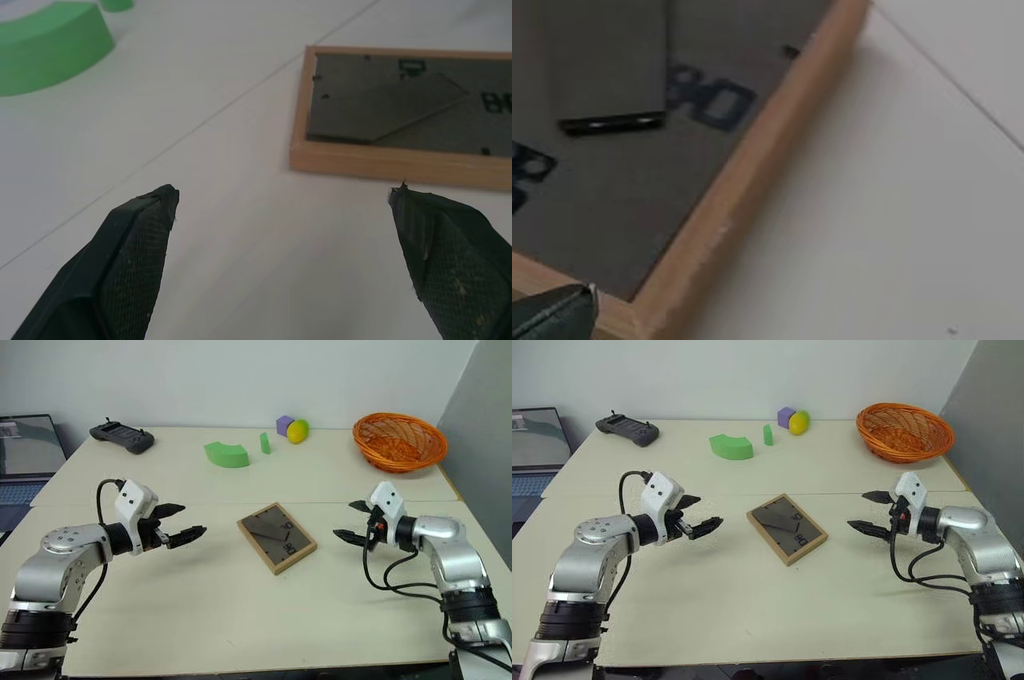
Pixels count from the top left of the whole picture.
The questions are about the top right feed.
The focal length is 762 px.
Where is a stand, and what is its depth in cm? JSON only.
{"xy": [610, 6], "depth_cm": 24.2}
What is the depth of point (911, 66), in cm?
28.8
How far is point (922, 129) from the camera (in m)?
0.269
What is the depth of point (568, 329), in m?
0.092
